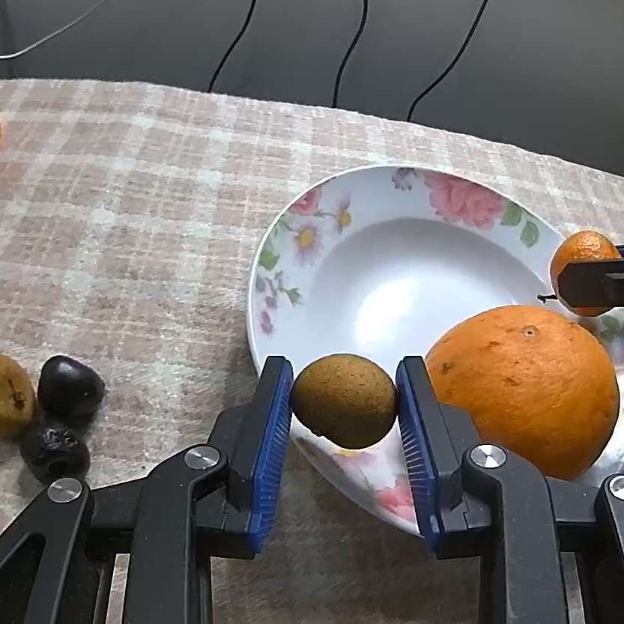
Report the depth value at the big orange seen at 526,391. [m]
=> 0.119 m
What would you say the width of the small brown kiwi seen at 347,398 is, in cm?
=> 2.7 cm
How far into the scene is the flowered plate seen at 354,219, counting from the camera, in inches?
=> 8.2 in
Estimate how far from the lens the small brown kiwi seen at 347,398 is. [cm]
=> 10.6 cm
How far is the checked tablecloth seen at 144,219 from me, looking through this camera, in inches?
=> 8.1 in
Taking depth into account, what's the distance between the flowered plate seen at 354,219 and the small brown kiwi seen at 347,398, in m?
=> 0.114 m
